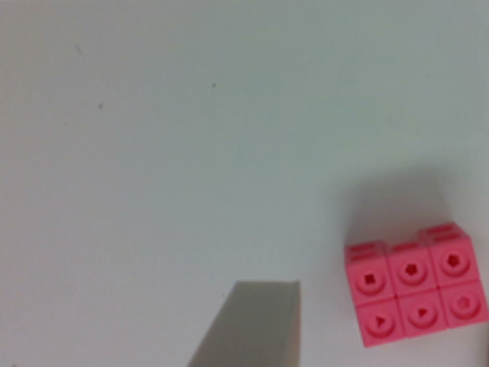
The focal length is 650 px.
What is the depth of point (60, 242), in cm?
33.3
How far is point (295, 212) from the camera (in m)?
0.33
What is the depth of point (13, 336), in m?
0.33
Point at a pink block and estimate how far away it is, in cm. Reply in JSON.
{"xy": [421, 312], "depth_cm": 29.8}
